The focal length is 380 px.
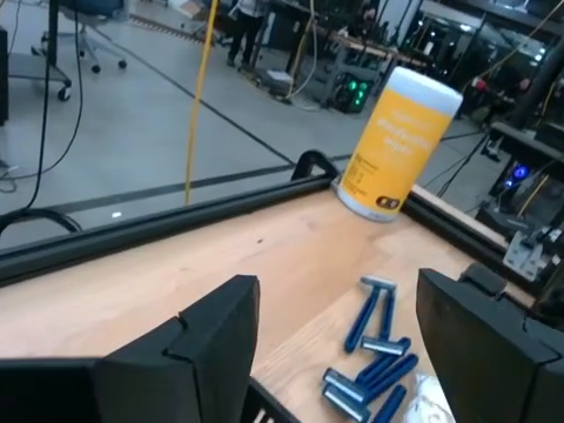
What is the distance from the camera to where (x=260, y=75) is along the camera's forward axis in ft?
14.926

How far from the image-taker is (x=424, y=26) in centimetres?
498.0

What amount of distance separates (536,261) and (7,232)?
1.637m

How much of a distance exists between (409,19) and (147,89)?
146.09 inches

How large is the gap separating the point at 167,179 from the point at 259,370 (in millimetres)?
2023

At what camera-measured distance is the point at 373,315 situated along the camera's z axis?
1.285 ft

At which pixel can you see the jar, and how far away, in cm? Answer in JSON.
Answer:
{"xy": [400, 140], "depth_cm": 52.4}

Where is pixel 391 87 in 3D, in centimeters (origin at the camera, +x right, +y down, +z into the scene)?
(15.3, -17.2, 52.2)

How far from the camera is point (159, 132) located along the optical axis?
2.669m

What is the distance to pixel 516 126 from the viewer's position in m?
1.108

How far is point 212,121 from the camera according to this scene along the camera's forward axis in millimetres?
3153

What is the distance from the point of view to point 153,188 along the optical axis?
6.779ft

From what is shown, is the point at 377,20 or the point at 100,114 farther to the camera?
the point at 377,20

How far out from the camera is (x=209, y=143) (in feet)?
9.133

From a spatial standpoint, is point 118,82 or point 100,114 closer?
point 100,114

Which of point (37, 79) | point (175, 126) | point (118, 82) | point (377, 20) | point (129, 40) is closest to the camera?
point (37, 79)

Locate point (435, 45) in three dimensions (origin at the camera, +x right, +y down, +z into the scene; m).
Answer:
(2.052, -2.223, 4.979)

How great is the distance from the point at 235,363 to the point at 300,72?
5.056 metres
